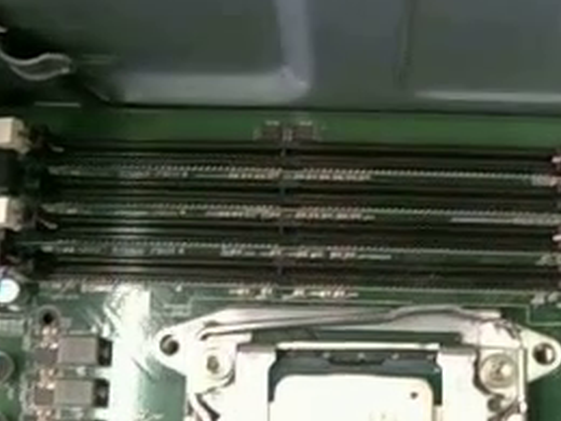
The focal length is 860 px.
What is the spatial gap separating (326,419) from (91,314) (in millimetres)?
67

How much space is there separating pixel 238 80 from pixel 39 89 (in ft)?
0.17

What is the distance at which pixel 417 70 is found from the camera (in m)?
0.21

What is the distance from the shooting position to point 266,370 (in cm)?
20.6

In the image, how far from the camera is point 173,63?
0.715ft

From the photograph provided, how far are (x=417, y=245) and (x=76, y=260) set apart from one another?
0.09m

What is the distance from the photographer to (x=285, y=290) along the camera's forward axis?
0.713 ft

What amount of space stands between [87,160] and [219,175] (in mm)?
34

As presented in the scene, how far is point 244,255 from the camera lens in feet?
0.72

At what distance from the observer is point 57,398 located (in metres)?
0.21

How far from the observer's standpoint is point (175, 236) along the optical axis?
0.22m

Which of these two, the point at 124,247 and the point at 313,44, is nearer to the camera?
the point at 313,44

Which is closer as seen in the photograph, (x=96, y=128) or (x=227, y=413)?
(x=227, y=413)

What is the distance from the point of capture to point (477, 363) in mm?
203

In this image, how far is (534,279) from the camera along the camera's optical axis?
0.21 m

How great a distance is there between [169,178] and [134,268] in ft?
0.08

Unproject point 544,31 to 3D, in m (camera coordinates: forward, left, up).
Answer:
(0.184, -0.057, 0.038)

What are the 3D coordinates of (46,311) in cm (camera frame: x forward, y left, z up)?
(22.2, 6.0, -2.6)

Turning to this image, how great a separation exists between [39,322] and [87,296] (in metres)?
0.01

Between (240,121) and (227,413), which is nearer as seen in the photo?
(227,413)

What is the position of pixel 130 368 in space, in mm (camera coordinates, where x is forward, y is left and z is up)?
(216, 38, -40)
